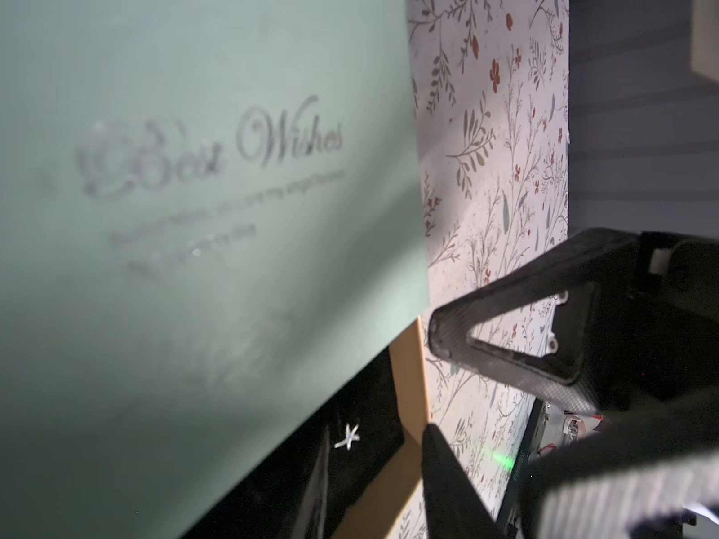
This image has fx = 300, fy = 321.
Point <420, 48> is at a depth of 13.1 centimetres.
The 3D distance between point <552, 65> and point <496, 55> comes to 13.7 centimetres.
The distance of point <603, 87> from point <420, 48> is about 35.1 centimetres.
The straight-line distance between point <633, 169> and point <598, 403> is 40.4 centimetres.
